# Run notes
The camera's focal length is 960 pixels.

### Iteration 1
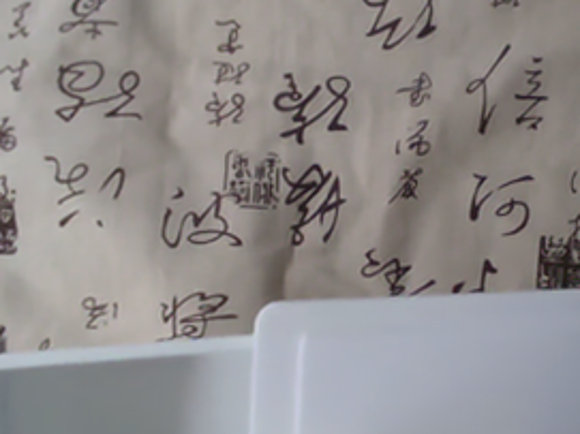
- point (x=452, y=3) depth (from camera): 51.1 cm.
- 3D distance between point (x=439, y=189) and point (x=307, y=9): 11.8 cm.

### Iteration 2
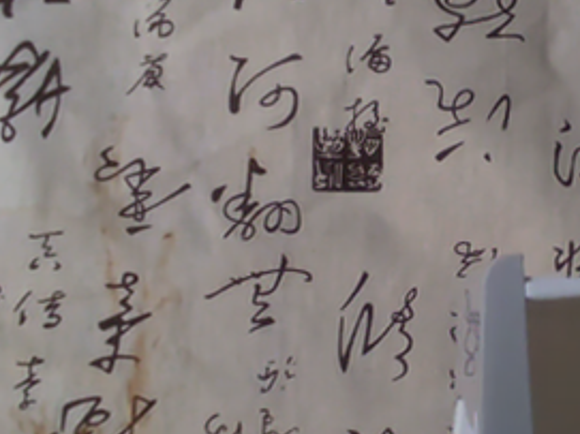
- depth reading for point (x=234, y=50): 44.2 cm.
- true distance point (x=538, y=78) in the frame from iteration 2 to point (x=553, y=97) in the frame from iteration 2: 1.1 cm.
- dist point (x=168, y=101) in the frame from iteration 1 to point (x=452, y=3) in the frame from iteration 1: 15.7 cm.
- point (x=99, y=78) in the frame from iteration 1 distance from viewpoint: 52.4 cm.
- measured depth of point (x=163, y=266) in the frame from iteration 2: 43.5 cm.
